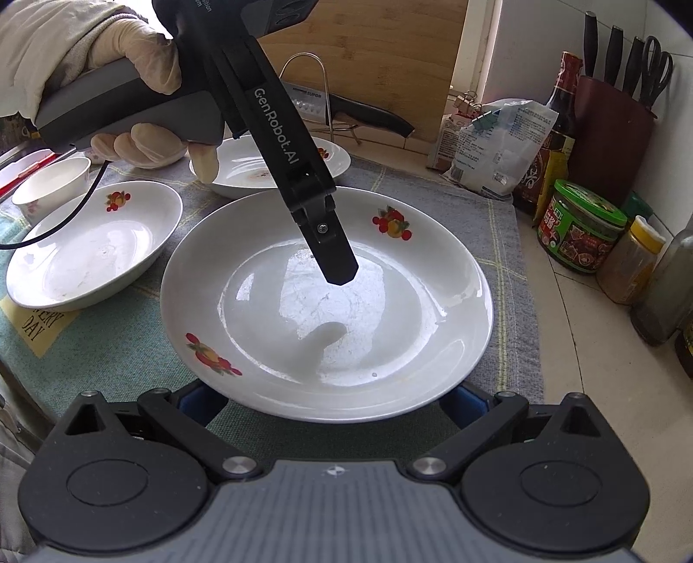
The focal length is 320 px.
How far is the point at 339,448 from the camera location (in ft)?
0.50

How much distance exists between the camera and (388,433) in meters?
0.16

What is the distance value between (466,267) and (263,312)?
115 millimetres

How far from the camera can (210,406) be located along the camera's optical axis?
113 millimetres

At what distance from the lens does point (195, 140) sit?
0.493 feet

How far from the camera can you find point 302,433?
0.513 ft

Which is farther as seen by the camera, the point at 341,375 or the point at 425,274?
the point at 425,274

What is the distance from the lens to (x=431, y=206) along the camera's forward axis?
0.35 metres

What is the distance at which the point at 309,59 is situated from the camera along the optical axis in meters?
0.38

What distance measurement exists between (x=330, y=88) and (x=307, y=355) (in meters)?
0.41

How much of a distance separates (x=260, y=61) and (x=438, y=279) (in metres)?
0.15

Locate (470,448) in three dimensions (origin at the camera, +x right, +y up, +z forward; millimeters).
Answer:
(30, -34, 61)

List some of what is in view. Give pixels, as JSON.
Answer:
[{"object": "small bowl", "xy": [51, 182]}]

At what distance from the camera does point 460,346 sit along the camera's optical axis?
0.14 m

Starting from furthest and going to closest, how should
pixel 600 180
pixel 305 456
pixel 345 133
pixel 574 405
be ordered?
pixel 345 133, pixel 600 180, pixel 305 456, pixel 574 405

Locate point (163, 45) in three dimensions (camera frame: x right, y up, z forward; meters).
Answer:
(-0.086, 0.126, 0.107)

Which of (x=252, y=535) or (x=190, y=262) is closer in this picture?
(x=252, y=535)

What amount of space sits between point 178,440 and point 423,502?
0.05 metres
